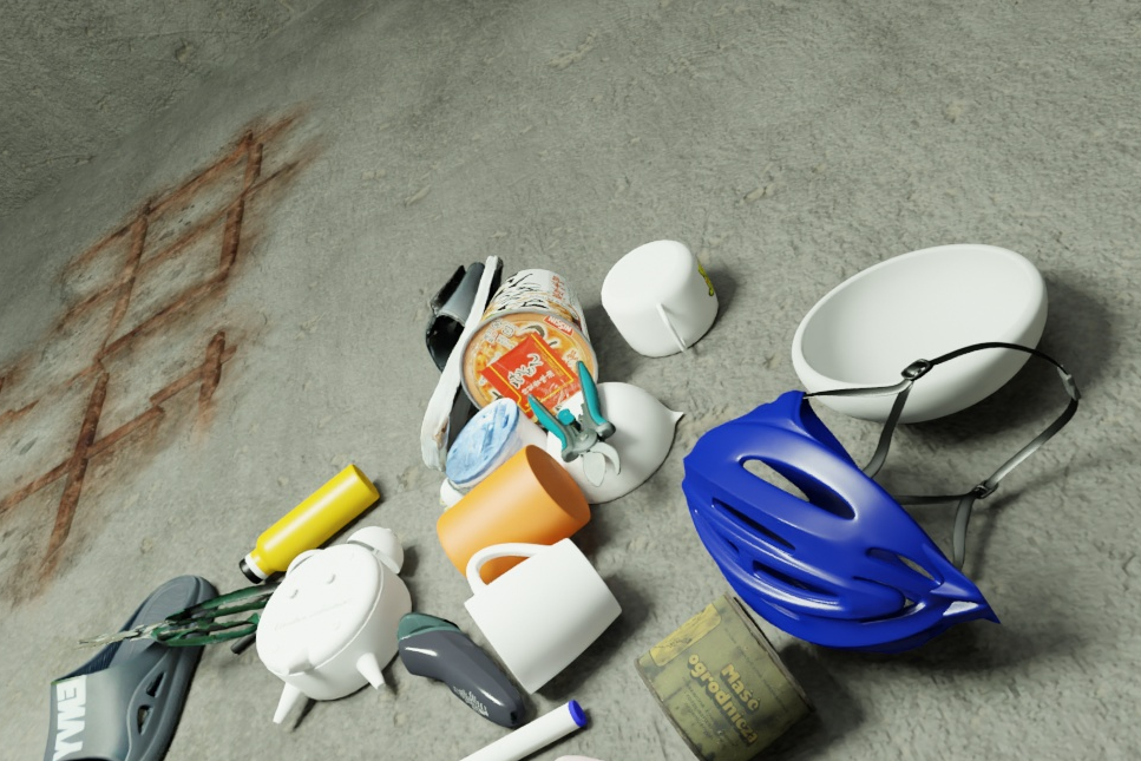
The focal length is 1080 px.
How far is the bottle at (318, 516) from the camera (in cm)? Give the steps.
Edges: (244, 575), (368, 478)
True size ≈ 15.2 cm
Apparent size = √((368 - 244)² + (575 - 478)²) = 157 px
Depth = focal length × true size / apparent size = 1080 × 15.2 / 157 = 104.6 cm
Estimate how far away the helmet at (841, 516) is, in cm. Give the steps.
Edges: (695, 444), (1047, 441)
True size ≈ 21.8 cm
Apparent size = √((1047 - 695)² + (444 - 441)²) = 352 px
Depth = focal length × true size / apparent size = 1080 × 21.8 / 352 = 66.9 cm
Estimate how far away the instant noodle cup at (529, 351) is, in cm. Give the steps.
Edges: (531, 268), (531, 417)
True size ≈ 13.8 cm
Apparent size = 417 - 268 = 149 px
Depth = focal length × true size / apparent size = 1080 × 13.8 / 149 = 100.0 cm
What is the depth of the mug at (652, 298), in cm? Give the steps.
Edges: (624, 255), (687, 351)
True size ≈ 10.3 cm
Apparent size = √((687 - 624)² + (351 - 255)²) = 115 px
Depth = focal length × true size / apparent size = 1080 × 10.3 / 115 = 96.7 cm
